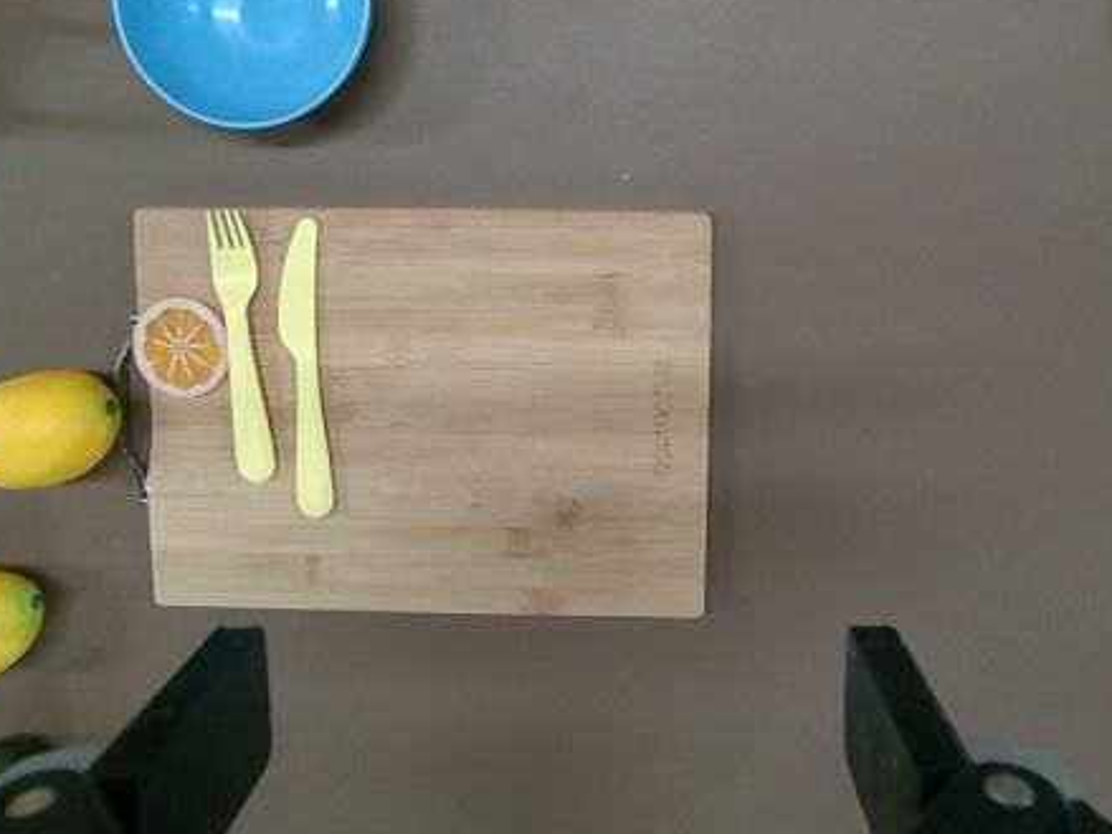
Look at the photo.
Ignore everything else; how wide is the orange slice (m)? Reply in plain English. About 0.054 meters across.
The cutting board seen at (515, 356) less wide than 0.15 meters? No
